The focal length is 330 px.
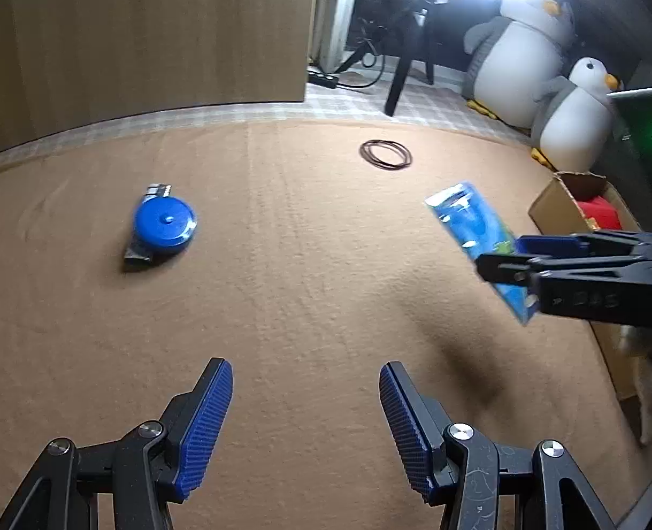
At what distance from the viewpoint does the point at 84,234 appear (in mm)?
230

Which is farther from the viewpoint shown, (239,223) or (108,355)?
(239,223)

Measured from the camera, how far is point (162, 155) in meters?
0.294

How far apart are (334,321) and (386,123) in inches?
10.87

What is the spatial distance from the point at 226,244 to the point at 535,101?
1.531 ft

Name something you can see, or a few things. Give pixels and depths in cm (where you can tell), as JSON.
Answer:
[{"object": "card", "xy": [476, 230], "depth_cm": 21.0}, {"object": "wooden board", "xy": [117, 21]}, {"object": "round blue tape measure", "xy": [166, 223], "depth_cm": 22.7}]

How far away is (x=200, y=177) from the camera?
0.283m

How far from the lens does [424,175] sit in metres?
0.334

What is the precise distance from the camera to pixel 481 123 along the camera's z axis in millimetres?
452

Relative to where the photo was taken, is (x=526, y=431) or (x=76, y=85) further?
(x=76, y=85)

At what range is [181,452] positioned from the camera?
0.064 meters

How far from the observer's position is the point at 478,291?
10.33 inches

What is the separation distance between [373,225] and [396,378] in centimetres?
19.3

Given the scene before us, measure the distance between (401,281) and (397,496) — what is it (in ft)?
0.521

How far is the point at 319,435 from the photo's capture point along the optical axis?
7.19 inches

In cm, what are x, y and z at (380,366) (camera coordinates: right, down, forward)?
(3.7, 6.8, 21.3)

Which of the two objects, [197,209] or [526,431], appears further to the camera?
[197,209]

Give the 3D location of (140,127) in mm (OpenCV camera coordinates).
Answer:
(-216, -166, 321)
